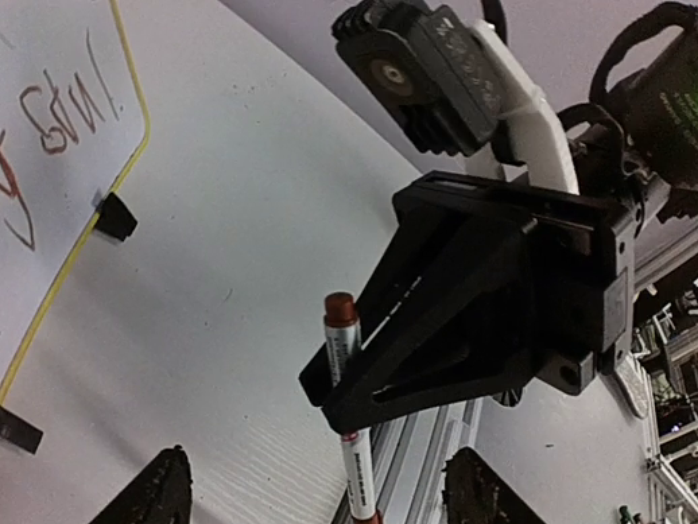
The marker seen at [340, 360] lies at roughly 14.0cm from the camera.
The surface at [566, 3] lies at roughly 46.7cm from the camera.
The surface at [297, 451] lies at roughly 29.0cm from the camera.
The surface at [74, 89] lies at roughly 22.4cm from the camera.
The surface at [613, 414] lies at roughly 59.4cm from the camera.
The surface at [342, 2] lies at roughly 55.6cm from the camera.
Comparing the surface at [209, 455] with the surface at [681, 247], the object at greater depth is the surface at [681, 247].
